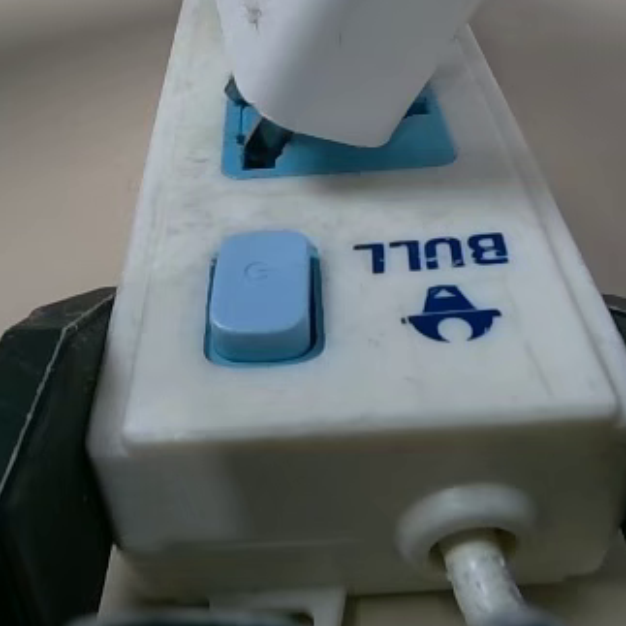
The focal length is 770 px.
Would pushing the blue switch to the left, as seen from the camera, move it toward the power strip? no
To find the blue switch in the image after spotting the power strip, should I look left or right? left
